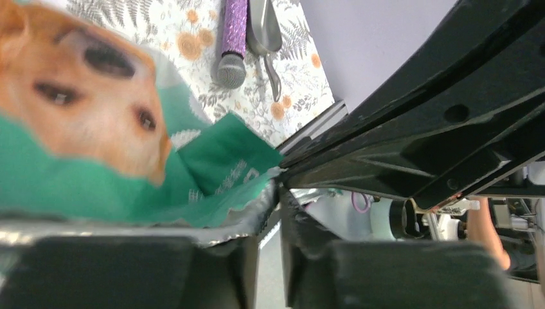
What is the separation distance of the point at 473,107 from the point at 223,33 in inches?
18.28

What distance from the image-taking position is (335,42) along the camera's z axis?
726 millimetres

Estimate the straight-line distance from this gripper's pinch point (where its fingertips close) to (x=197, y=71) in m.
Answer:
0.378

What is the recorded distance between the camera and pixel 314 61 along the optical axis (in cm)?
71.6

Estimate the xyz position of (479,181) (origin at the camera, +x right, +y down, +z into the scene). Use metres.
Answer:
(0.104, 0.012, 0.138)

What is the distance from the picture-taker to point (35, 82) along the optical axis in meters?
0.117

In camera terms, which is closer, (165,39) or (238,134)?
(238,134)

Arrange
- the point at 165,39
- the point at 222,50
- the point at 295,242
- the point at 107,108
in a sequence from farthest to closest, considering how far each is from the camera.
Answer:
1. the point at 222,50
2. the point at 165,39
3. the point at 107,108
4. the point at 295,242

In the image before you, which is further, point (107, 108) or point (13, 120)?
point (107, 108)

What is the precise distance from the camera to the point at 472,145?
12.4 centimetres

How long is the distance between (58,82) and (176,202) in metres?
0.078

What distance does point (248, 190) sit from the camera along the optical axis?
0.134m

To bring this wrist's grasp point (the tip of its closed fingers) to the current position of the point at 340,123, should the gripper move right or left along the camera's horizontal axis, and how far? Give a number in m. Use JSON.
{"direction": "right", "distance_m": 0.034}

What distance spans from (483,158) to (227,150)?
0.136 meters

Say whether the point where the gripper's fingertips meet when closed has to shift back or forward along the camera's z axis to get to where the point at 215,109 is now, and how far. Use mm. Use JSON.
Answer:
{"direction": "forward", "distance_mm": 337}

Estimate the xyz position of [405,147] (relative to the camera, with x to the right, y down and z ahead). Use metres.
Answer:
(0.065, -0.005, 0.136)

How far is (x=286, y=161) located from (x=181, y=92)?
127 millimetres

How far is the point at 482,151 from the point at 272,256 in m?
0.477

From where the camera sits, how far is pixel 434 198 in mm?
149

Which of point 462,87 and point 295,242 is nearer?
point 295,242

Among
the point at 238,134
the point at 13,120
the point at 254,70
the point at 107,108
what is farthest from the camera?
the point at 254,70

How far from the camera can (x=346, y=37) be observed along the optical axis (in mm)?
704

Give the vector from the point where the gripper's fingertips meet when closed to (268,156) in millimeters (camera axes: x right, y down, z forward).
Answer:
(-1, -19, 22)

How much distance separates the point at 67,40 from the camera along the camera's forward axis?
0.133 m

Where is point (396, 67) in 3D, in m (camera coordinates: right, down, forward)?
(0.301, -0.219, 0.671)

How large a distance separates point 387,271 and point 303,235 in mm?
51

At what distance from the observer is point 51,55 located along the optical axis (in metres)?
0.125
